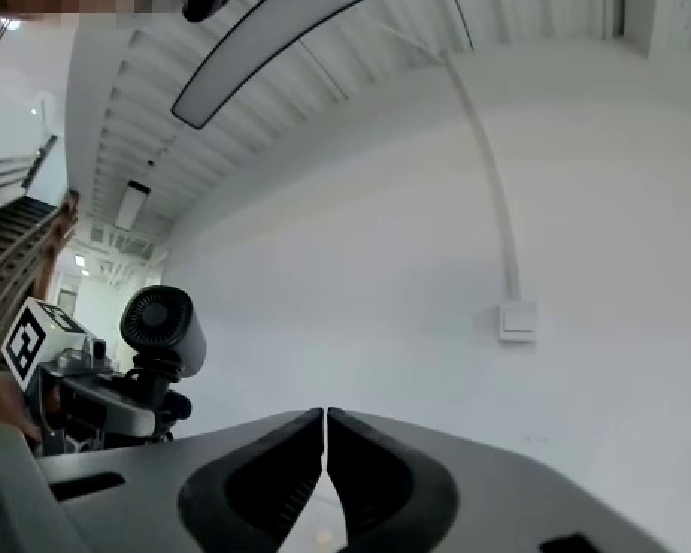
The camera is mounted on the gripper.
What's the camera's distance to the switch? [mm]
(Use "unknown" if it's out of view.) Around 441 millimetres.
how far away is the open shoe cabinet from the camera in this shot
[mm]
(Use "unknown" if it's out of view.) unknown
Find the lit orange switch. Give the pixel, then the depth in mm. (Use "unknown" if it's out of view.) unknown
